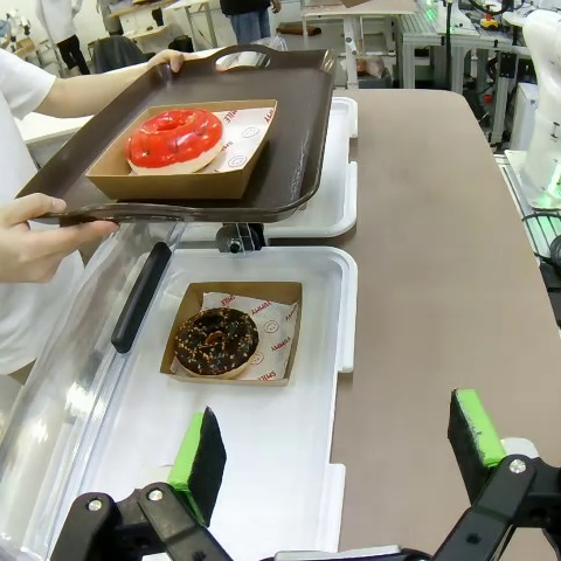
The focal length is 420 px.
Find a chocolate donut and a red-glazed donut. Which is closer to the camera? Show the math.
Chocolate donut: pixel (217, 341), depth ≈ 45.0 cm
Red-glazed donut: pixel (178, 140), depth ≈ 33.9 cm
Compare the depths: 33.9 < 45.0
Answer: red-glazed donut
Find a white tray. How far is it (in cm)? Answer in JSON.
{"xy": [329, 213], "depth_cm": 61.5}
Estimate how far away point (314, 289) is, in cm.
51.7
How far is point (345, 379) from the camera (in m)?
0.439
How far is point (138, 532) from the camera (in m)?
0.084
